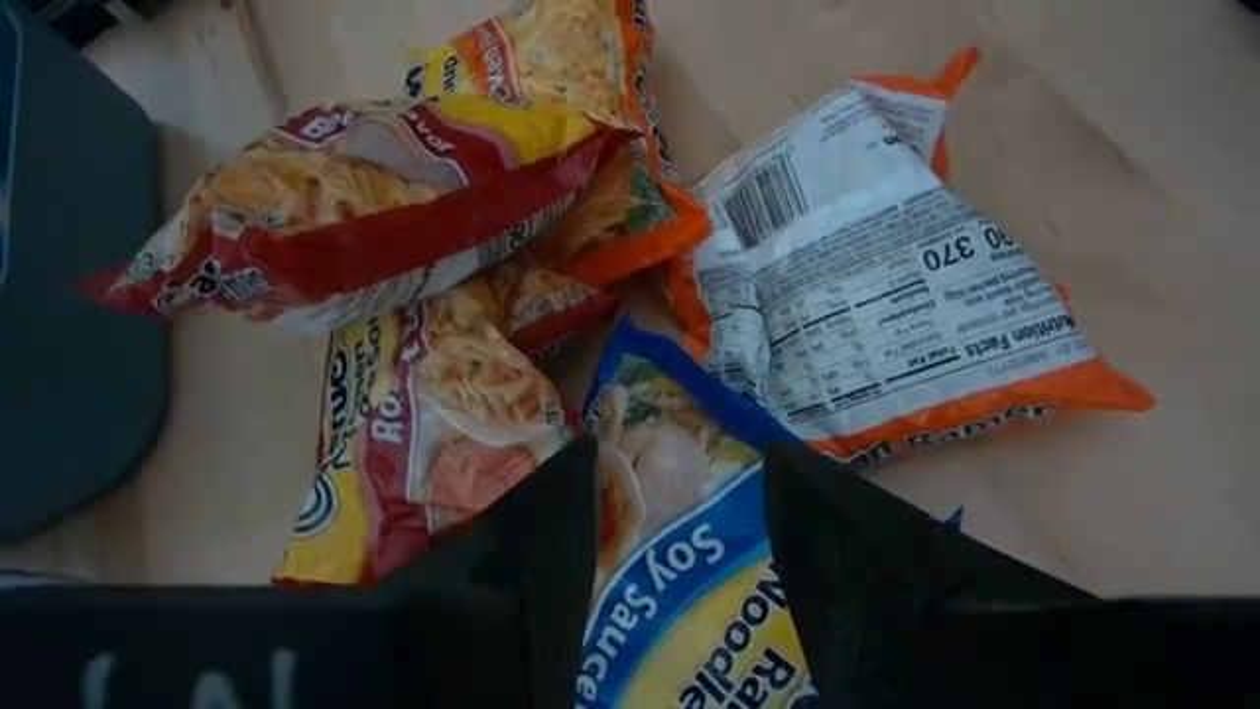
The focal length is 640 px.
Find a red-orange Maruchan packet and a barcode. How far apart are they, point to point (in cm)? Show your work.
Red-orange Maruchan packet: pixel (873, 312), depth: about 17.2 cm
Barcode: pixel (762, 205), depth: about 19.4 cm
Offset across the image: about 4.2 cm
Depth offset = 19.4 - 17.2 = 2.2 cm
Straight-line distance = sqrt(offset across the image^2 + depth offset^2) = sqrt(4.2^2 + 2.2^2) = 4.7 cm
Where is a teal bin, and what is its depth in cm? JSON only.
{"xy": [85, 355], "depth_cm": 25.6}
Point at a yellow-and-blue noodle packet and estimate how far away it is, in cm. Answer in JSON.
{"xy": [690, 643], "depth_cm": 15.0}
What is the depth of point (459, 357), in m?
0.172
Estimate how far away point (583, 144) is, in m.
0.196
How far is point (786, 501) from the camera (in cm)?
9.3
